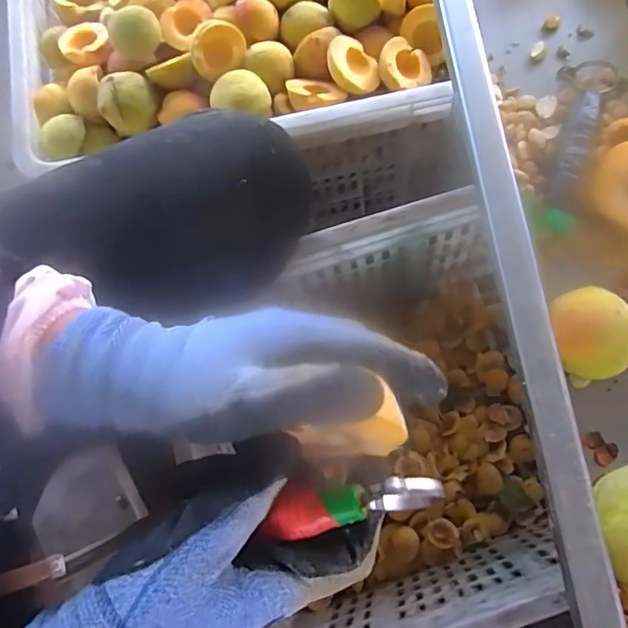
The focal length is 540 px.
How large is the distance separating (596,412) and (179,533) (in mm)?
249

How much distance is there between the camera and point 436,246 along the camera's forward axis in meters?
0.584

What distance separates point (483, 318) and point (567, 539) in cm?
50.3

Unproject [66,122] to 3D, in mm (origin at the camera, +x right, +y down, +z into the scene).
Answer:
(-255, -202, 593)

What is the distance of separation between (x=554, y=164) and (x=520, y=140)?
0.030 metres

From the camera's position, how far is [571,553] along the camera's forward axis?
25.6 cm

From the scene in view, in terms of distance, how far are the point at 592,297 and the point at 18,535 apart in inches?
14.77

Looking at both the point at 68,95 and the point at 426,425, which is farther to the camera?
the point at 426,425

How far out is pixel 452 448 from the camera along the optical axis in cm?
66.7

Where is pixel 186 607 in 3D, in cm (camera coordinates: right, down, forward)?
(-5.0, 11.8, 22.9)

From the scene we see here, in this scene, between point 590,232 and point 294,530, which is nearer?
point 294,530

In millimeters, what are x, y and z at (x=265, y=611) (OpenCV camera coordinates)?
(-19, 124, 234)

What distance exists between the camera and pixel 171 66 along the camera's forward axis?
57.7 cm

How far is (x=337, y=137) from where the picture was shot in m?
0.589

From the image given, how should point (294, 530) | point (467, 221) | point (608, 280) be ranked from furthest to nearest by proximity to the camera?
point (467, 221) → point (608, 280) → point (294, 530)

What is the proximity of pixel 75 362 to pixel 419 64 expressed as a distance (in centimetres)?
50.5

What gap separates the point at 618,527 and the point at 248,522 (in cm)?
19.8

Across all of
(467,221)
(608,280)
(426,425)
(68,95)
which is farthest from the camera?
(426,425)

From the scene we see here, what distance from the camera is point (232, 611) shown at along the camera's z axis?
0.232 meters

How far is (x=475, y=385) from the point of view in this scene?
715mm

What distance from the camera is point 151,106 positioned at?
0.577m

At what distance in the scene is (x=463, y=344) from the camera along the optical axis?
72.4 cm
